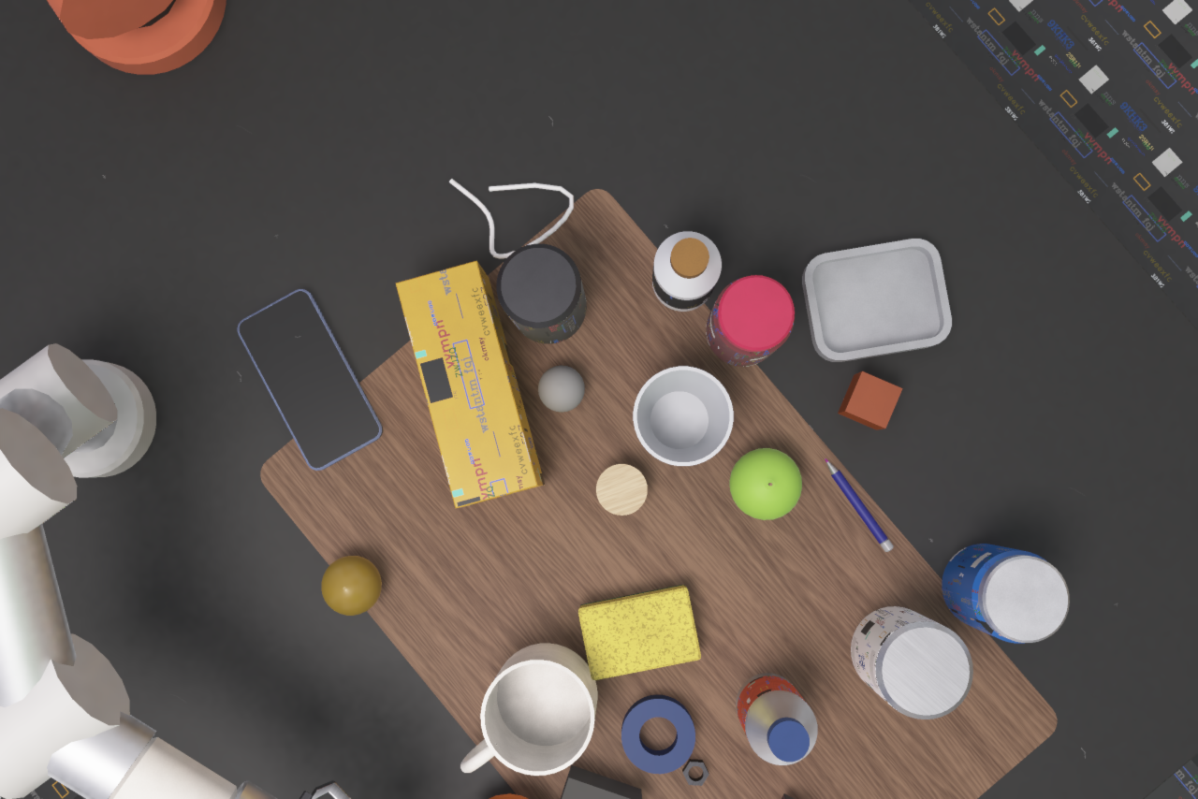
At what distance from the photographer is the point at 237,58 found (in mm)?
1056

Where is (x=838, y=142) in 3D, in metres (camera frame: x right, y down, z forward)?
(0.209, -0.225, 1.037)

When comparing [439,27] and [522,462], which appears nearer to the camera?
[522,462]

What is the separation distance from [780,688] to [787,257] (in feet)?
1.20

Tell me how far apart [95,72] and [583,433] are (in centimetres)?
54.3

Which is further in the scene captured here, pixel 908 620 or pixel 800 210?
pixel 800 210

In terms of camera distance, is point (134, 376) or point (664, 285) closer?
point (664, 285)

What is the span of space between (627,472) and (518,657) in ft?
0.58

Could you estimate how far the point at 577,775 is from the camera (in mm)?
983

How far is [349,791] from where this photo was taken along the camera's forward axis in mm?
1013

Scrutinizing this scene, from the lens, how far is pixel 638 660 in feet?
3.22

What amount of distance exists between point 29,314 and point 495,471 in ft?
1.49

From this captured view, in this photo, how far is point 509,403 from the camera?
0.95 meters

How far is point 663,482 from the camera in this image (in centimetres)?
102.3

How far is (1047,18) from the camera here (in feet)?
5.58

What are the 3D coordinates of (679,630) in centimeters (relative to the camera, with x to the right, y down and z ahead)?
(6.7, 19.1, 98.3)

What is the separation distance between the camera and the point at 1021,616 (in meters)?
0.90

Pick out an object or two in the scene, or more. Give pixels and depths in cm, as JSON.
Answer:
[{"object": "jar", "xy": [750, 320], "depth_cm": 91.1}, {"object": "phone", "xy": [310, 380], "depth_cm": 102.7}]
